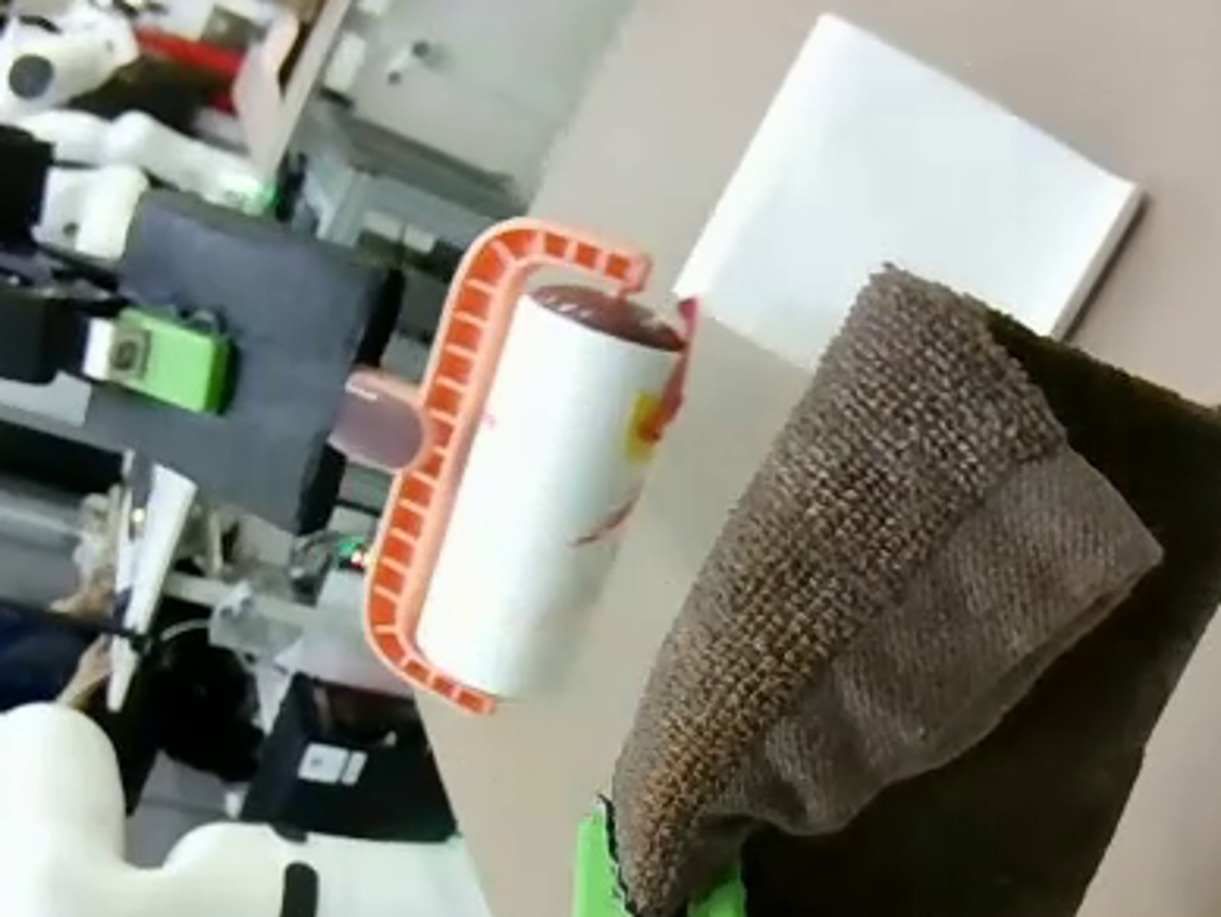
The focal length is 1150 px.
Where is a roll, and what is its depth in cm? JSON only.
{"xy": [569, 425], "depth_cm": 28.2}
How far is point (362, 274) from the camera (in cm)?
30.4
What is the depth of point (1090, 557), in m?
0.115
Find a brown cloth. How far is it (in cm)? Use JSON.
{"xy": [933, 642], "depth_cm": 11.8}
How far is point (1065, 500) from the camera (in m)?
0.114
